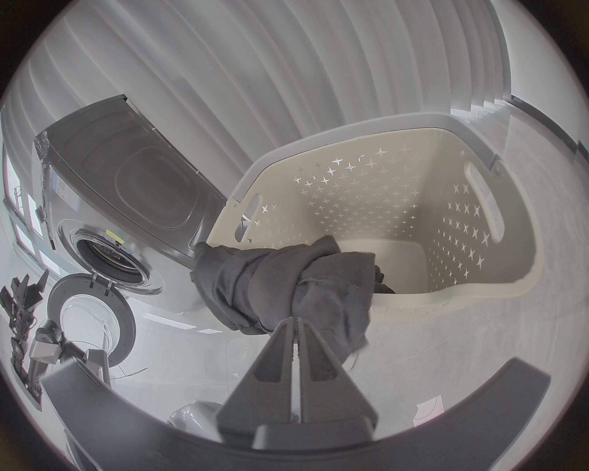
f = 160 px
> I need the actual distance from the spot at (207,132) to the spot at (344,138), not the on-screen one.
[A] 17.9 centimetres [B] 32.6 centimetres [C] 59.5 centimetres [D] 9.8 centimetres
[C]
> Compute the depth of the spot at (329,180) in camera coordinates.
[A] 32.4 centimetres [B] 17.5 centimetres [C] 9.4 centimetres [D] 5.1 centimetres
[A]
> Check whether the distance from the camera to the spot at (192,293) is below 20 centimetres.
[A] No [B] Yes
[A]
